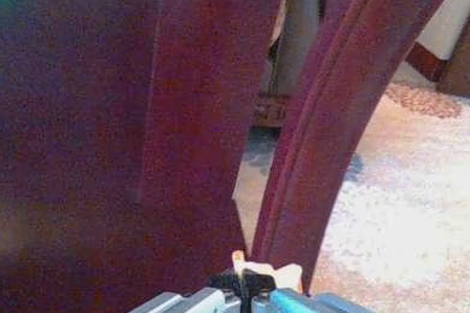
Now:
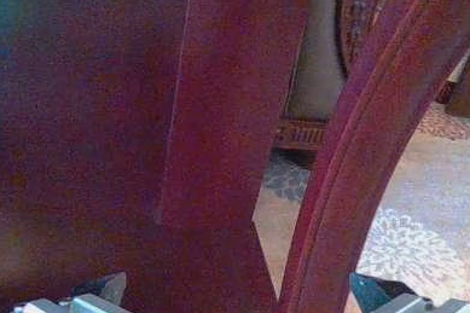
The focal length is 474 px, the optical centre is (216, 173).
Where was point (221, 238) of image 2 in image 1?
[202, 215]
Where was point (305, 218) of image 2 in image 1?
[271, 195]
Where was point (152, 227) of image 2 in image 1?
[134, 205]
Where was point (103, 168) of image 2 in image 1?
[83, 146]
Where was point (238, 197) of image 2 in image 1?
[219, 175]
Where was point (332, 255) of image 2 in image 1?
[298, 232]
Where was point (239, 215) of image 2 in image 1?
[220, 193]
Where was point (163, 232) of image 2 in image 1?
[144, 209]
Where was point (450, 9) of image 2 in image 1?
out of view
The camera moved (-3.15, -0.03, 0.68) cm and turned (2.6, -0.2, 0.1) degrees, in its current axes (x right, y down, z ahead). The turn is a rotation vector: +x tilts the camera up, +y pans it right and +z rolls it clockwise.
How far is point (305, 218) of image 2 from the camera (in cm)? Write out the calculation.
Same point in image 1: (271, 195)
Lens distortion: small
With the camera's turn undone = (271, 195) rotated by (-2.6, 0.2, -0.1) degrees = (273, 217)
Shift in x = 273 - 305 = -32 px
Pixels from centre = 273 - 216 = 57 px
Depth = (focal length · move right - pixels from centre · move ahead) / shift = (474 · (-3.15) - 57 · 0.68) / (-32) = (-1493.1 - 38.76) / (-32) = -1531.86 / (-32) = 47.9 cm
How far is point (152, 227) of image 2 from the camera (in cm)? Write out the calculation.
Same point in image 1: (134, 205)
Lens distortion: small
With the camera's turn undone = (134, 205) rotated by (-2.6, 0.2, -0.1) degrees = (135, 227)
Shift in x = 135 - 152 = -17 px
Pixels from centre = 135 - 216 = -81 px
Depth = (focal length · move right - pixels from centre · move ahead) / shift = (474 · (-3.15) - (-81) · 0.68) / (-17) = (-1493.1 - (-55.08)) / (-17) = -1438.02 / (-17) = 84.6 cm
